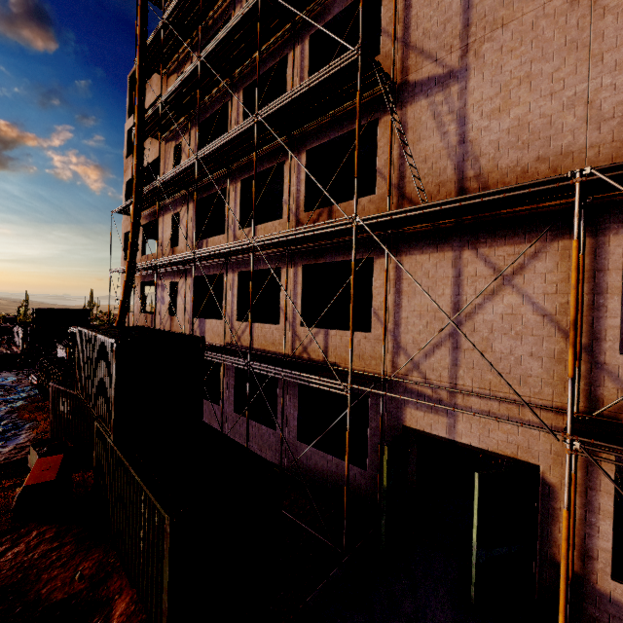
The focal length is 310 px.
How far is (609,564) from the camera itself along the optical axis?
18.2 feet

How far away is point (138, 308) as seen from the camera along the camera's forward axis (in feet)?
72.3

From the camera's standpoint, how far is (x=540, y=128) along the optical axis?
20.8ft

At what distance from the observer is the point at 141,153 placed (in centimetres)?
1592

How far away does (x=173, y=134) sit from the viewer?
18.5 m

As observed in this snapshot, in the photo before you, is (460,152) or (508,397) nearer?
(508,397)

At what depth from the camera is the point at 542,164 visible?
20.7 feet

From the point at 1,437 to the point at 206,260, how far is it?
12294 mm

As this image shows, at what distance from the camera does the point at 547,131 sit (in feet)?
20.5

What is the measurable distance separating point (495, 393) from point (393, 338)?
106 inches

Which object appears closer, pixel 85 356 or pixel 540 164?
pixel 540 164

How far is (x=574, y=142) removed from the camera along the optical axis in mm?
5969

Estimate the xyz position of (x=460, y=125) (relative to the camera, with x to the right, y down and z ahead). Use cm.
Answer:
(355, -443, 740)

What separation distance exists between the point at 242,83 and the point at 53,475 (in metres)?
16.0

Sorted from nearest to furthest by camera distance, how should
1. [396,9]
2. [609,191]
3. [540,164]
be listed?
[609,191]
[540,164]
[396,9]

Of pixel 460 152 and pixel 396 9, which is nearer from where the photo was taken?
pixel 460 152

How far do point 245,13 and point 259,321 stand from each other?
14433mm

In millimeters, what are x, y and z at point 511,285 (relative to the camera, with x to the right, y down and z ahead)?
(4265, -550, 6641)

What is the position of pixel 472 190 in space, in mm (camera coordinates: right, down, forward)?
(3723, -2801, 7199)

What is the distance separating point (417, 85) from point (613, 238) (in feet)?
19.4

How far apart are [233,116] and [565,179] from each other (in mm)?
13736

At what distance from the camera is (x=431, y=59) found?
7.91 meters

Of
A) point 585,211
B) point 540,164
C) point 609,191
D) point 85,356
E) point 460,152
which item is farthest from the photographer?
point 85,356
